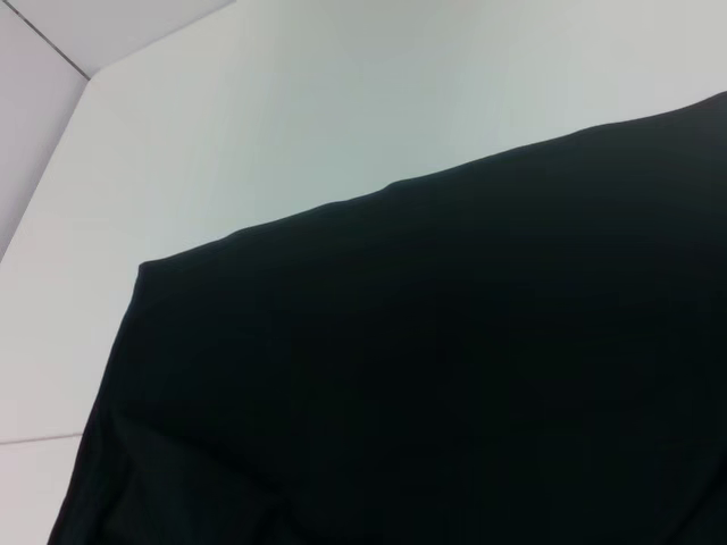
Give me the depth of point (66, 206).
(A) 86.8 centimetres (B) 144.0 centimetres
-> A
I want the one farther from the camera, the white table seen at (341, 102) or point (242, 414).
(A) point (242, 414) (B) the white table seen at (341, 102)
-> B
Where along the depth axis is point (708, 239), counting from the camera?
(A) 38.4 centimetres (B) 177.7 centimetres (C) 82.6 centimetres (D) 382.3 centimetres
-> A
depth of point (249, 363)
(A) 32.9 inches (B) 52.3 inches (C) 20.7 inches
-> C
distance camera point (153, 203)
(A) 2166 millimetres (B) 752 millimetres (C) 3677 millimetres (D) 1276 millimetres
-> B
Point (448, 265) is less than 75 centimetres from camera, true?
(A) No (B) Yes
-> B
